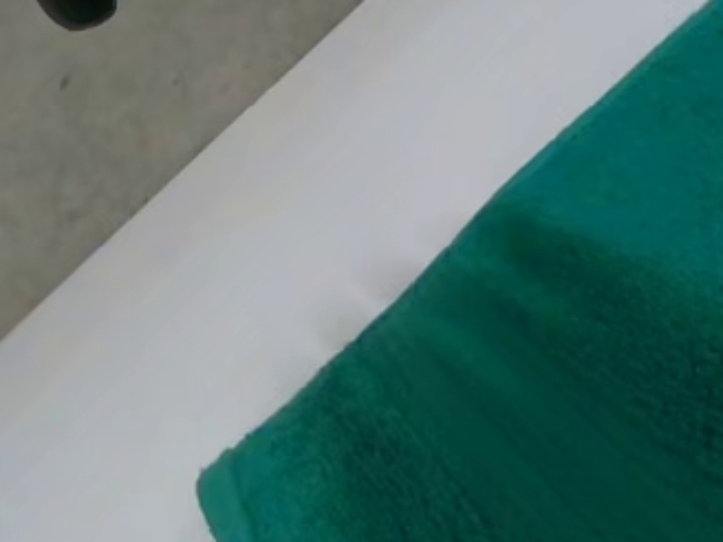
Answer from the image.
Looking at this photo, what's the depth of the spot at (69, 267)?
roughly 63.6 cm
Looking at this photo, what's the depth of the spot at (91, 263)?
roughly 62.6 cm
Looking at this photo, what's the depth of the spot at (488, 115)?
roughly 39.5 cm
Looking at this photo, what's the depth of the spot at (102, 254)?
roughly 62.0 cm
Looking at this photo, what's the depth of the spot at (212, 393)?
roughly 37.5 cm
